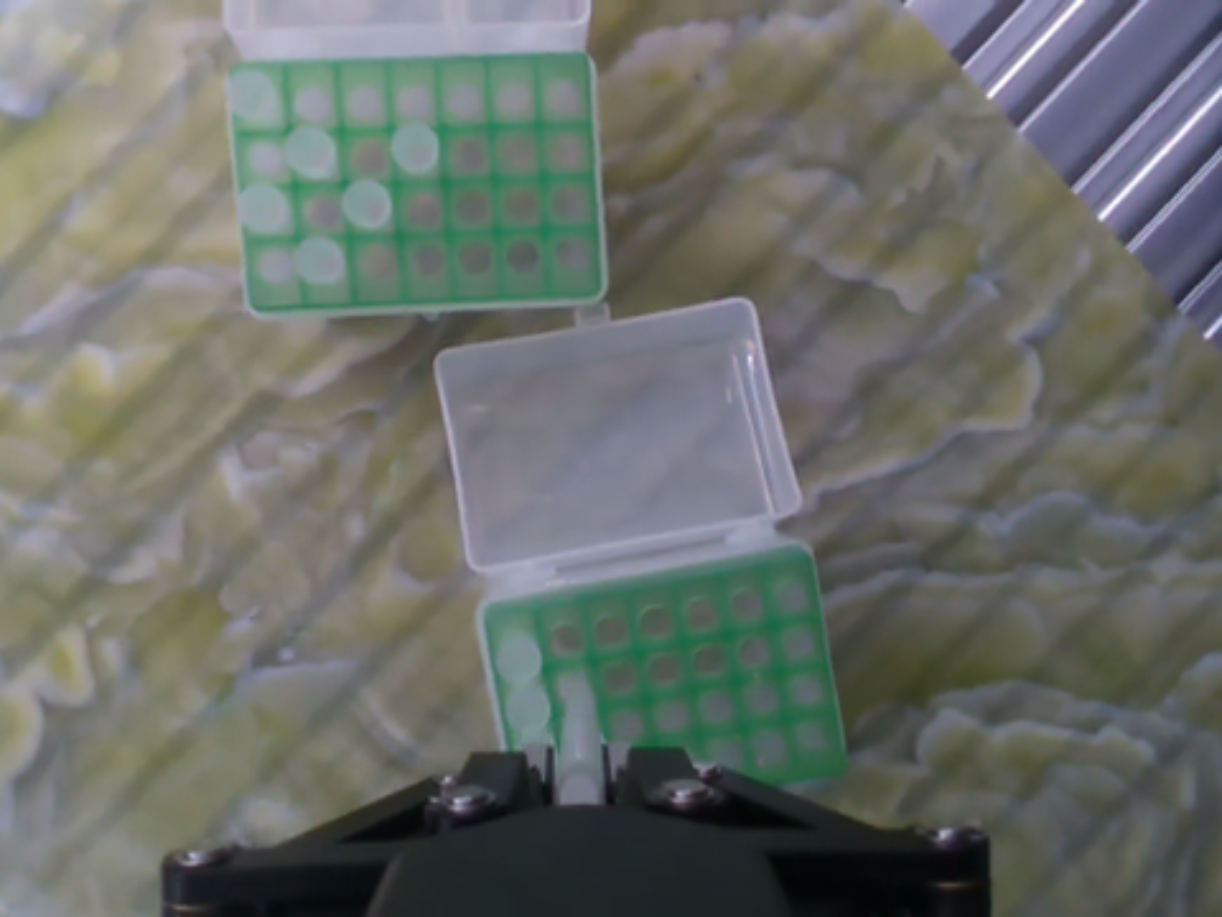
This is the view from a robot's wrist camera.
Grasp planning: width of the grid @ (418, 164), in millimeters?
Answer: 83 millimeters
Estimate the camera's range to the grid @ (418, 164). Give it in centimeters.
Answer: 38 centimeters
